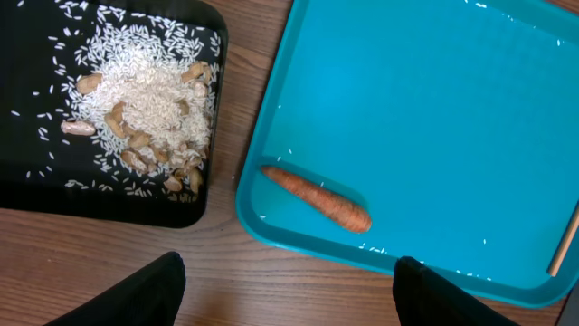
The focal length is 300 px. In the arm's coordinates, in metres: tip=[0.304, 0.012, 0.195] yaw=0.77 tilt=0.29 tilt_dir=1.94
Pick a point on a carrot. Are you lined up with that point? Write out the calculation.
Carrot: pixel (335, 206)
Spot straight below the gripper: (265, 160)
Offset right in the image ≈ 0.066 m
Offset up in the image ≈ -0.043 m
Image right, in the arm's axes = (cos(yaw), sin(yaw)) = (cos(0.77), sin(0.77)) = (0.718, 0.696)
Image up, in the arm's axes = (-sin(yaw), cos(yaw)) = (-0.696, 0.718)
Move = offset right × image right + offset up × image up = 0.066 × (0.718, 0.696) + (-0.043) × (-0.696, 0.718) = (0.077, 0.015) m
Goal = tip + move = (0.304, 0.012) + (0.077, 0.015) = (0.381, 0.027) m
Length of the move = √(0.077² + 0.015²) = 0.078 m
Lined up (within 0.02 m)? 0.078 ≥ 0.02, so no
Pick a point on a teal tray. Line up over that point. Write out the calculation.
Teal tray: pixel (419, 112)
Spot straight below the gripper: (265, 160)
Offset right in the image ≈ 0.154 m
Offset up in the image ≈ 0.047 m
Image right, in the arm's axes = (cos(yaw), sin(yaw)) = (cos(0.77), sin(0.77)) = (0.718, 0.696)
Image up, in the arm's axes = (-sin(yaw), cos(yaw)) = (-0.696, 0.718)
Move = offset right × image right + offset up × image up = 0.154 × (0.718, 0.696) + 0.047 × (-0.696, 0.718) = (0.078, 0.141) m
Goal = tip + move = (0.304, 0.012) + (0.078, 0.141) = (0.382, 0.153) m
Length of the move = √(0.078² + 0.141²) = 0.161 m
Already lined up (within 0.02 m)? 0.161 ≥ 0.02, so no
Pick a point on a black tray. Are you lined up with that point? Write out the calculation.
Black tray: pixel (34, 21)
Spot straight below the gripper: (265, 160)
Offset right in the image ≈ -0.193 m
Offset up in the image ≈ 0.121 m
Image right, in the arm's axes = (cos(yaw), sin(yaw)) = (cos(0.77), sin(0.77)) = (0.718, 0.696)
Image up, in the arm's axes = (-sin(yaw), cos(yaw)) = (-0.696, 0.718)
Move = offset right × image right + offset up × image up = -0.193 × (0.718, 0.696) + 0.121 × (-0.696, 0.718) = (-0.223, -0.047) m
Goal = tip + move = (0.304, 0.012) + (-0.223, -0.047) = (0.081, -0.035) m
Length of the move = √((-0.223)² + (-0.047)²) = 0.228 m
Lined up (within 0.02 m)? 0.228 ≥ 0.02, so no
